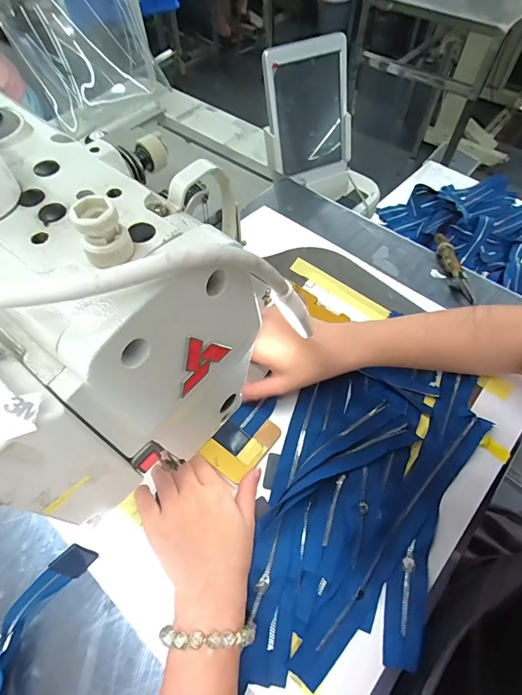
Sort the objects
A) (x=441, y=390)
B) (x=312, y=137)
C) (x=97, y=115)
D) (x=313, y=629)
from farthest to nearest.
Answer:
(x=97, y=115)
(x=312, y=137)
(x=441, y=390)
(x=313, y=629)

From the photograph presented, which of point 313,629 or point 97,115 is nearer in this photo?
point 313,629

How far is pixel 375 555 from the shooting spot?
1.058ft

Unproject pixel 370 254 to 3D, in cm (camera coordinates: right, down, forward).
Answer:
(15.0, -12.7, 53.0)

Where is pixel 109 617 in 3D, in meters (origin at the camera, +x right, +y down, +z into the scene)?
(-0.126, 0.224, 0.306)

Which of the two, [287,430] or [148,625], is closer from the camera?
[148,625]

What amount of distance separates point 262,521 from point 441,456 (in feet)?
0.623

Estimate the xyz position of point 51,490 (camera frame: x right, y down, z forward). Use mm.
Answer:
(-95, 65, 171)

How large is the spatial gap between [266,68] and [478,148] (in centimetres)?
197.5

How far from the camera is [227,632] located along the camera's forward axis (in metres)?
0.255

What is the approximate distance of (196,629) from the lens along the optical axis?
253mm

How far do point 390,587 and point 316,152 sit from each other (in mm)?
708

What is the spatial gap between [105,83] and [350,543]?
36.71 inches

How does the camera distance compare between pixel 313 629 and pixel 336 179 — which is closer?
pixel 313 629

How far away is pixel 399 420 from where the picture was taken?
390 millimetres

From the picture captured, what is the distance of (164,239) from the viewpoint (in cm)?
16.9

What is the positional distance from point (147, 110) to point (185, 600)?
1.057 m

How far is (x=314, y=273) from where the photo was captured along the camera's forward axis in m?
0.507

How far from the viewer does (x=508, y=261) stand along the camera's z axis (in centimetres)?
86.7

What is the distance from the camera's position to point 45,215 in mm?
178

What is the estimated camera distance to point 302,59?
63.4cm

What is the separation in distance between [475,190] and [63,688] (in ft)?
3.689

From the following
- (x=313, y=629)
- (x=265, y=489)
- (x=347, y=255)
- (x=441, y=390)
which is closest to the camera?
(x=313, y=629)
